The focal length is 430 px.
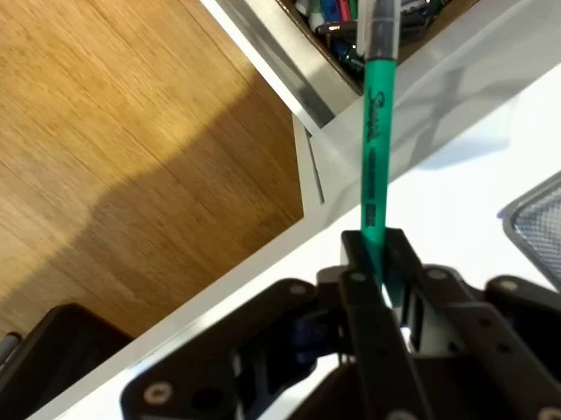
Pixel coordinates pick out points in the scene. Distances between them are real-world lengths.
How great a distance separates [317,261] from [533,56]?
166 millimetres

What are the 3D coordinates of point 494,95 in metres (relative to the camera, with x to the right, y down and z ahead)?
(0.112, -0.060, 0.221)

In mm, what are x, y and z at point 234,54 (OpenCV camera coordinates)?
(-94, -322, 892)

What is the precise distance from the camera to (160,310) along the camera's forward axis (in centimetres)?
118.2

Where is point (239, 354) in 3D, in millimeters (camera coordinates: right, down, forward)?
(-9, 32, 95)

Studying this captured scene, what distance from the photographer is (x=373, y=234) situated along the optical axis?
0.533ft

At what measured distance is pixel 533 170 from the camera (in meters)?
0.227

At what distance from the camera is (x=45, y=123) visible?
0.955 m

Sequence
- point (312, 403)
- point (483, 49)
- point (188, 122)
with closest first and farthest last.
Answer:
point (312, 403) → point (483, 49) → point (188, 122)

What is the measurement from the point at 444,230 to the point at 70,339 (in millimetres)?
1124

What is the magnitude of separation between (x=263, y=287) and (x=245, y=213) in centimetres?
79.8

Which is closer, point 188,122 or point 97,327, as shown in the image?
point 188,122

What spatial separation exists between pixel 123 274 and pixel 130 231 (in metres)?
0.134

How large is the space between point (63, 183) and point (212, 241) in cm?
36.8

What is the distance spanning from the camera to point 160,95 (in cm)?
92.9

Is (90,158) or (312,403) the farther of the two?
(90,158)

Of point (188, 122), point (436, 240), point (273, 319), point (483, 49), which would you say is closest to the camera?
point (273, 319)

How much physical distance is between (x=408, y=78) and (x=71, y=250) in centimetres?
97.6

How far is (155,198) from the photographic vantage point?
1.036m

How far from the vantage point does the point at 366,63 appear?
0.499 ft

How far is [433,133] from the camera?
235 mm

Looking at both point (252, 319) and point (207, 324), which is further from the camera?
point (207, 324)

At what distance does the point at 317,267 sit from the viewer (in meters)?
0.251
